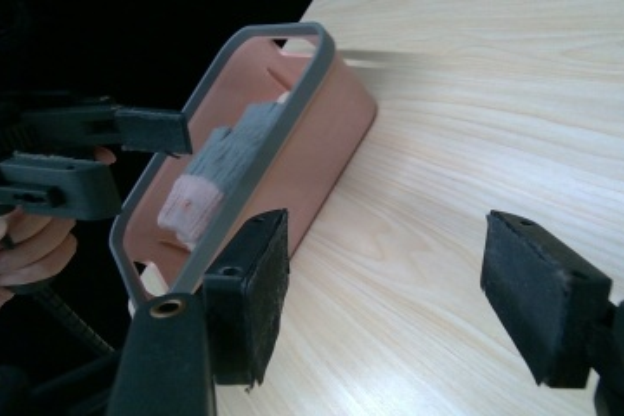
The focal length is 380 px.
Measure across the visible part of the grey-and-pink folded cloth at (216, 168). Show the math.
True span ~ 15.1 cm
Endpoints: (173, 232), (261, 103)
Apparent span = sqrt((261 - 173)**2 + (232 - 103)**2) = 156 px
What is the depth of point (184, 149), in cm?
21.2
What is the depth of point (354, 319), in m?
0.27
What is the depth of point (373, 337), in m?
0.26
